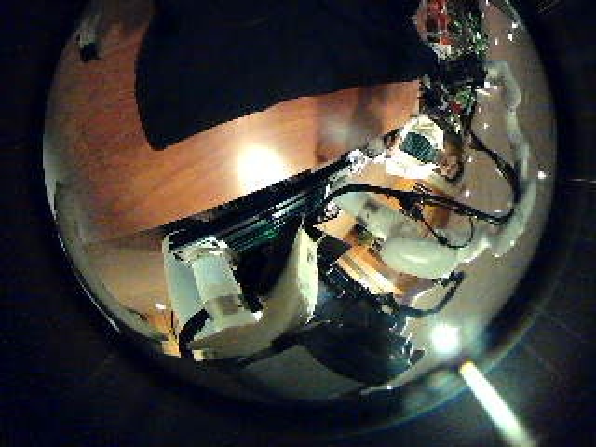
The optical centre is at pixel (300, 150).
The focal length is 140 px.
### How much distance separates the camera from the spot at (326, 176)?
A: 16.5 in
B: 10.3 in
A

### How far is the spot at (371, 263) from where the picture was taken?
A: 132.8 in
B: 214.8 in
A

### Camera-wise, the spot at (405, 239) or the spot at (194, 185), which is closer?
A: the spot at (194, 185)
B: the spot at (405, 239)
A

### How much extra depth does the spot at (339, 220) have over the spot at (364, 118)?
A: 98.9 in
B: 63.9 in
A

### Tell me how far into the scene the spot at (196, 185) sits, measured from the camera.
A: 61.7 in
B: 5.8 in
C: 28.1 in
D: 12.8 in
B

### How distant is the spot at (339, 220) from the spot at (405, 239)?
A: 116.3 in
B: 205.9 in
A

